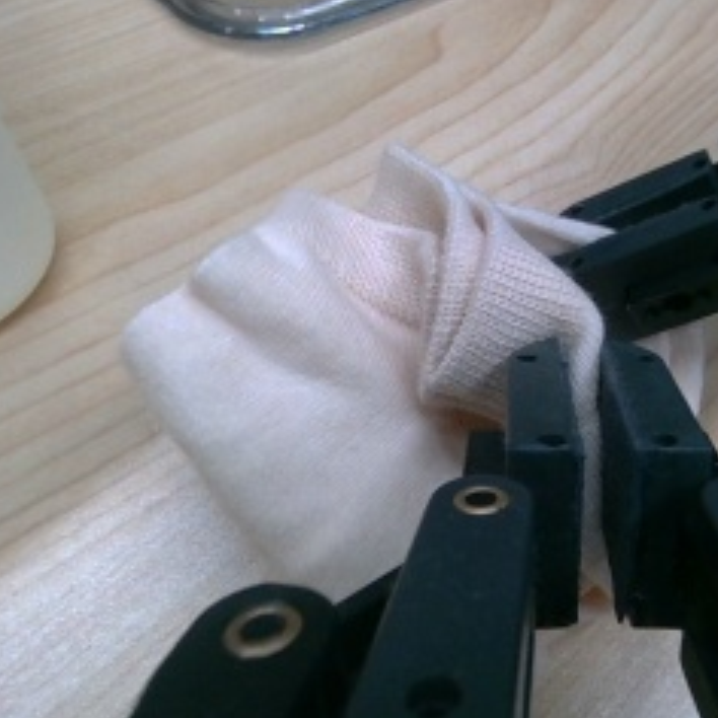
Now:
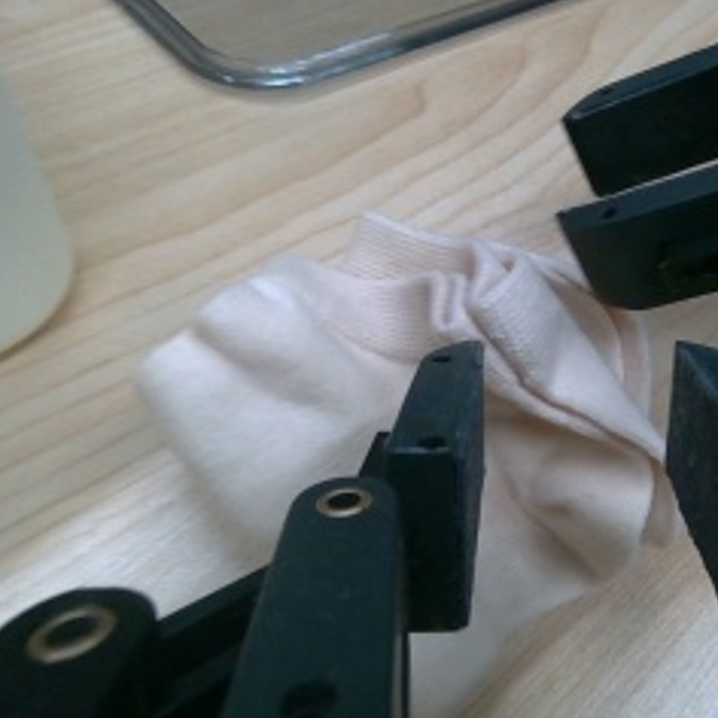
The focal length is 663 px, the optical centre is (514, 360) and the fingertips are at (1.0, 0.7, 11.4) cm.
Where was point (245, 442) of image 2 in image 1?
[249, 417]
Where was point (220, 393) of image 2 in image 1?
[220, 361]
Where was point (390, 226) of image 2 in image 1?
[417, 164]
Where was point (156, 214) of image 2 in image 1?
[148, 179]
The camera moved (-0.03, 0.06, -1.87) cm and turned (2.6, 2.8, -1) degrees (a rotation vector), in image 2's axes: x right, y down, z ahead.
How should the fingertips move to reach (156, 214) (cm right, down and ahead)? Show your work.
Match in image 1: (148, 179)
Lens distortion: small
Without the rotation = (148, 179) rotated by (-2.6, -2.8, 1) degrees = (112, 200)
Shift in x = 112 - 156 = -44 px
Pixels from centre = 112 - 514 = -402 px
Depth = (focal length * move right - pixels from centre * move ahead) / shift = (663 * (-0.03) - (-402) * (-1.87)) / (-44) = (-19.89 - 751.74) / (-44) = -771.63 / (-44) = 17.5 cm
Right of the camera = (x - centre x) * depth / focal length = (156 - 514) * 17.5 / 663 = -9.4 cm
Down from the camera = (y - centre y) * depth / focal length = (214 - 360) * 17.5 / 663 = -3.9 cm
Offset = (right, down, depth) - fingertips = (-9.4, -3.9, 17.5) - (1.0, 0.7, 11.4) = (-10.4, -4.6, 6.1) cm
Would closing now pinch that exact spot? no
